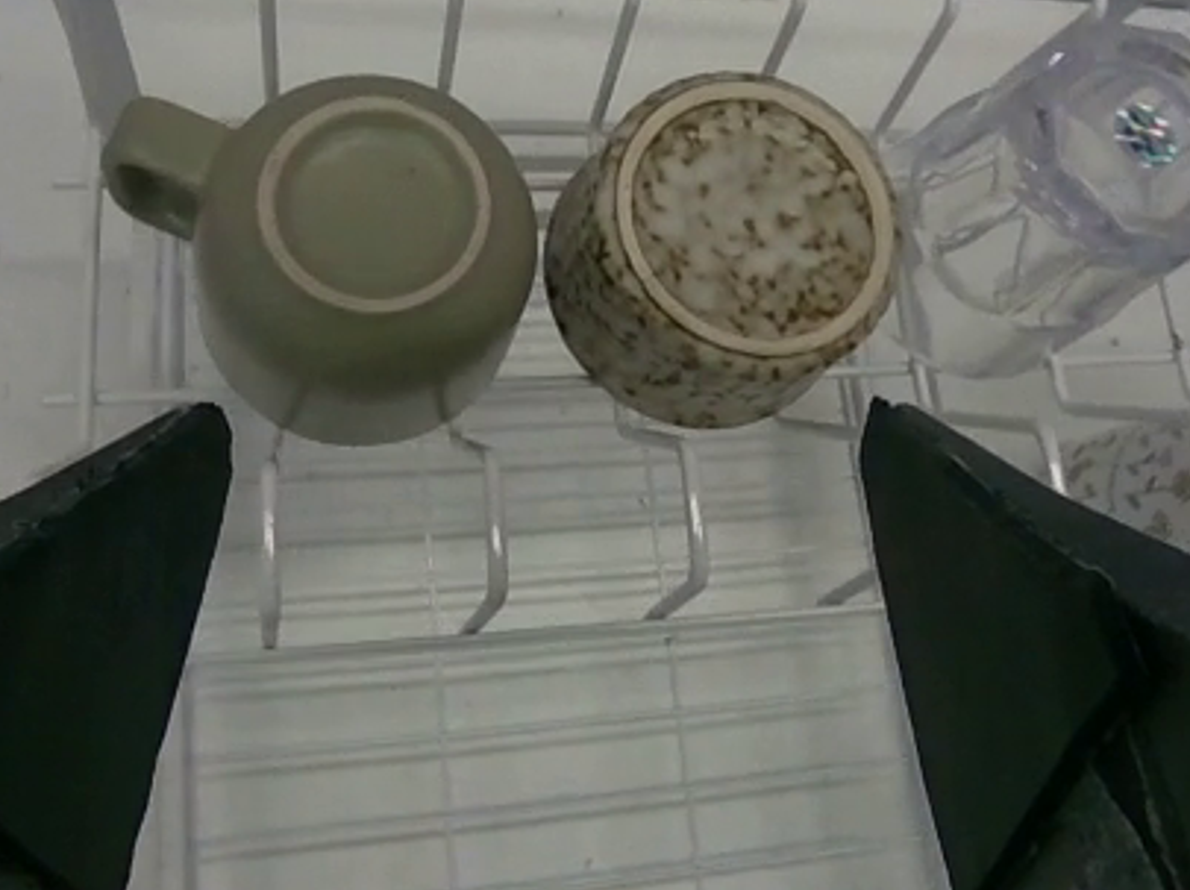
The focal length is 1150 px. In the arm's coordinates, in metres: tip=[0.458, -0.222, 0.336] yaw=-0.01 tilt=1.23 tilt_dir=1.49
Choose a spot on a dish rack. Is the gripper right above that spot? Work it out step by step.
Dish rack: at (542, 715)
Going straight down, the gripper lands at: (392, 660)
Error right in the image ≈ 0.058 m
Error up in the image ≈ -0.019 m
Image right, in the arm's axes = (cos(yaw), sin(yaw)) = (cos(-0.01), sin(-0.01)) = (1.000, -0.010)
Image up, in the arm's axes = (-sin(yaw), cos(yaw)) = (0.010, 1.000)
Move = error right × image right + error up × image up = 0.058 × (1.000, -0.010) + (-0.019) × (0.010, 1.000) = (0.058, -0.020) m
New position = tip + move = (0.458, -0.222) + (0.058, -0.020) = (0.516, -0.242) m
Distance to move = √(0.058² + (-0.020)²) = 0.061 m
Lined up (within 0.02 m)? 0.061 ≥ 0.02, so no
